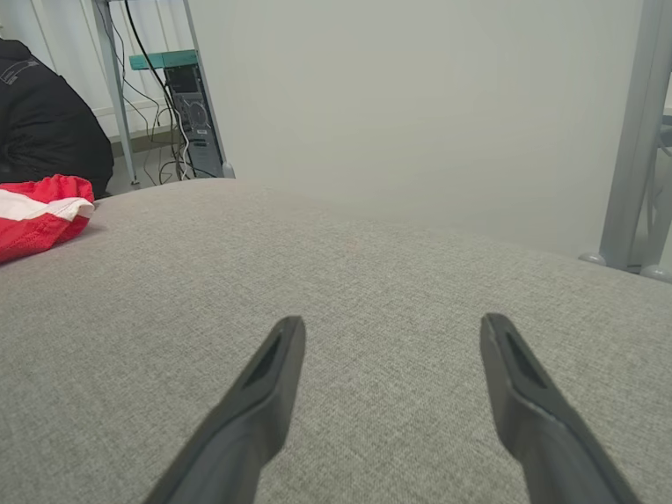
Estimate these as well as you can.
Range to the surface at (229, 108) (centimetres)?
110.1 cm or so.
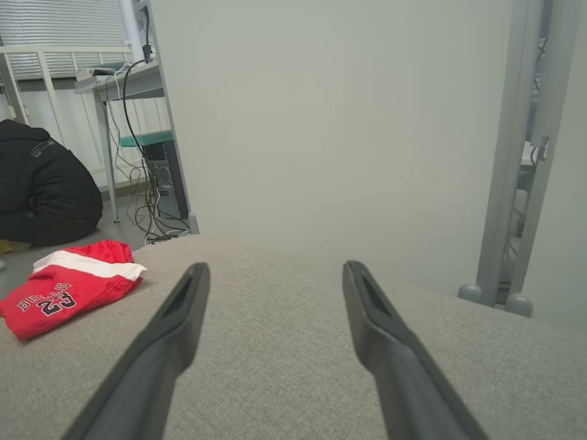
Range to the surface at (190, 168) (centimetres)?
114.4 cm or so.
